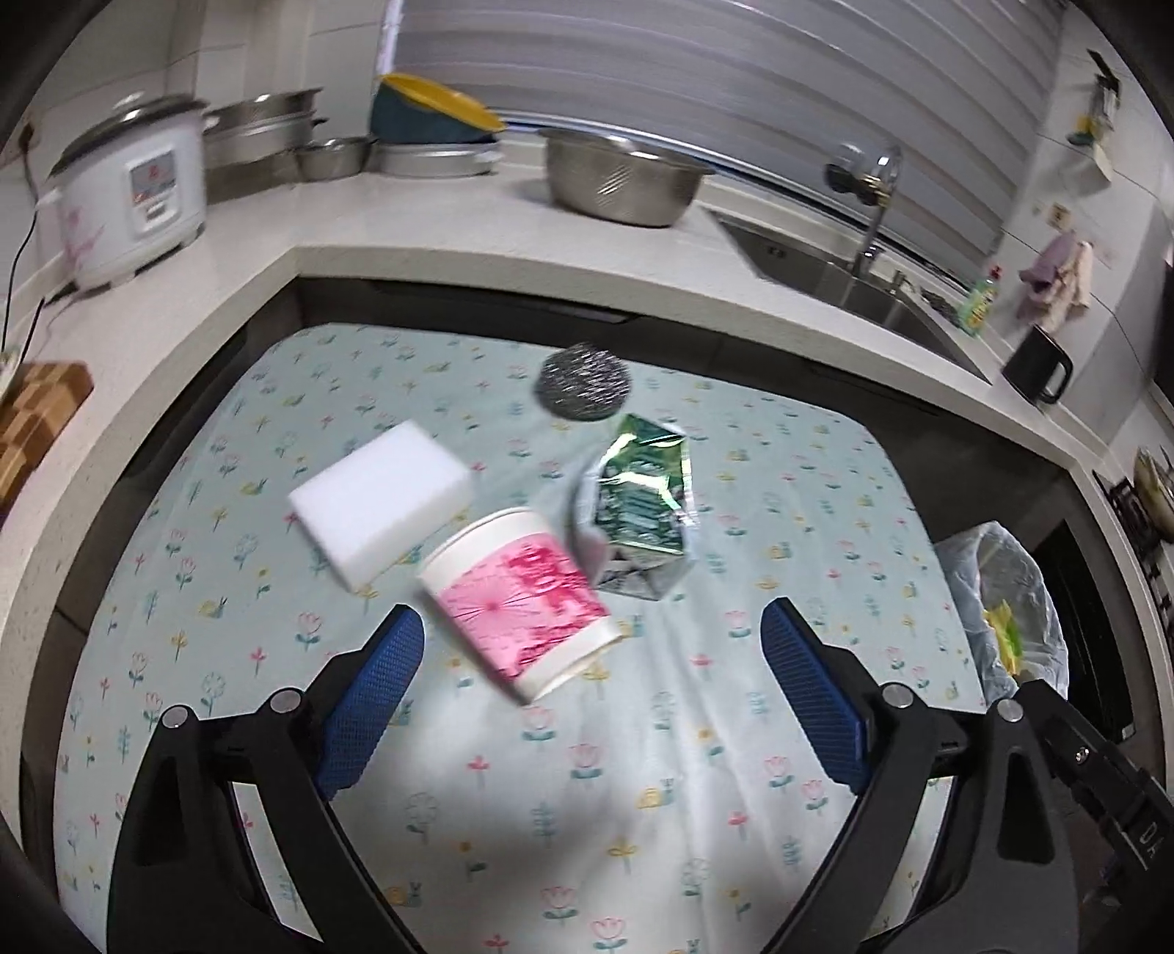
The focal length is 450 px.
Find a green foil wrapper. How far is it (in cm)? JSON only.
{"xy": [640, 500], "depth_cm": 28.5}
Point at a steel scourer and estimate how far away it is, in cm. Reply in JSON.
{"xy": [585, 380], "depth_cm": 34.5}
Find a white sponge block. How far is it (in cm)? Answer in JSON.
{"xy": [381, 503], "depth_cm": 23.6}
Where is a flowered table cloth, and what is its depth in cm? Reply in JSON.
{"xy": [660, 734], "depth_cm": 20.5}
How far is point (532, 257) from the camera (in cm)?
41.1
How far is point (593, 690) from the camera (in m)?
0.217
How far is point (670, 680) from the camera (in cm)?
22.8
